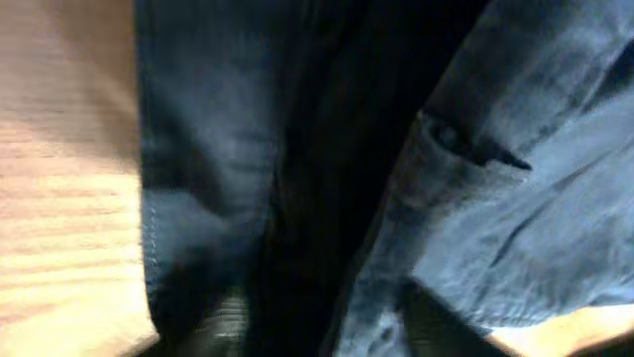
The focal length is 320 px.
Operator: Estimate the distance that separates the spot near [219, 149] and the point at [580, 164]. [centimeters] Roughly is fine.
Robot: 17
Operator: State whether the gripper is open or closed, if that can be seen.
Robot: The blurry dark shapes at the bottom edge may be the gripper's tips, with a gap between them, so it seems to be open, but they're too blurry to be sure.
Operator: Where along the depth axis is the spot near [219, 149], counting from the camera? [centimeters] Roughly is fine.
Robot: 10
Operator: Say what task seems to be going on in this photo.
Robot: It looks like a piece of fabric or clothing is being handled on a wooden surface, perhaps to fold it or spread it out.
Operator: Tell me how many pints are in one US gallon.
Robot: Eight pints
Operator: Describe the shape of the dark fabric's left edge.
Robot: The left edge of the dark fabric is nearly straight and runs roughly up and down.
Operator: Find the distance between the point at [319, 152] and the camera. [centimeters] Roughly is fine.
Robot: 11
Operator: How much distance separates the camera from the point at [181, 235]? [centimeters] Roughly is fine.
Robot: 11
